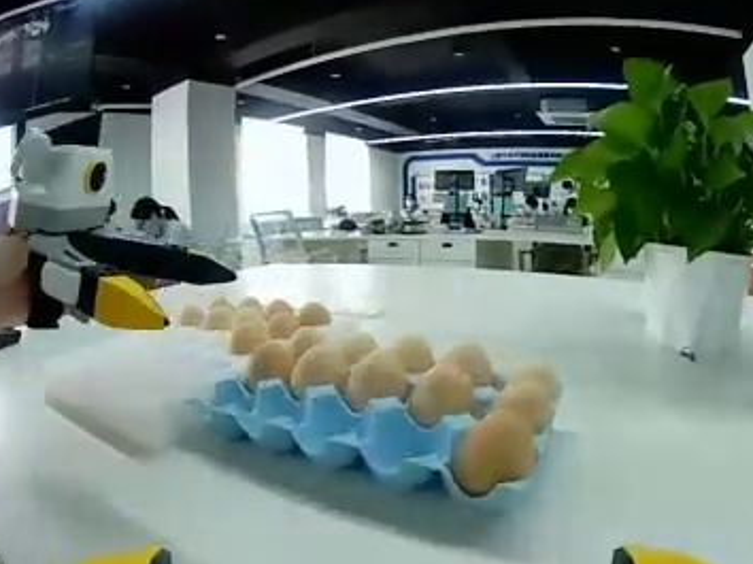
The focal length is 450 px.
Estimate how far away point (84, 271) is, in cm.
23.3
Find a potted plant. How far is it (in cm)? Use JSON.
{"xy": [694, 179], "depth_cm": 38.0}
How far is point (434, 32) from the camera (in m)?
3.246
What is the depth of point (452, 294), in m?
0.837
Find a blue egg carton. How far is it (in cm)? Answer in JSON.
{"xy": [254, 416], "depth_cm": 27.1}
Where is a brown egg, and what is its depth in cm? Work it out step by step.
Pixel: (496, 452)
Edges: (450, 467), (532, 435)
Size in pixels = sqrt((532 - 450)^2 + (467 - 435)^2) = 88 px
Actual size: about 4.3 cm
Distance from the camera = focal length * actual size / size in pixels = 450 * 4.3 / 88 = 22.0 cm
